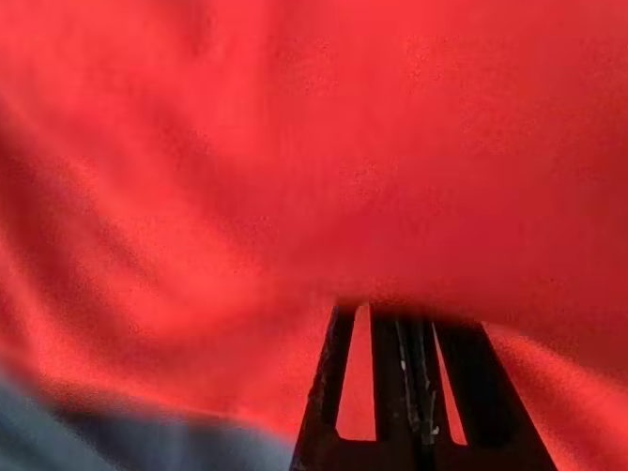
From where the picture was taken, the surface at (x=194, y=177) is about 12.5 centimetres away.
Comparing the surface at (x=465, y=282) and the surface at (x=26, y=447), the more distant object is the surface at (x=26, y=447).
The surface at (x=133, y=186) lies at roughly 12.9 centimetres from the camera.
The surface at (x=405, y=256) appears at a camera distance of 12.0 centimetres.
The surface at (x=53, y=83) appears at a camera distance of 12.2 centimetres.
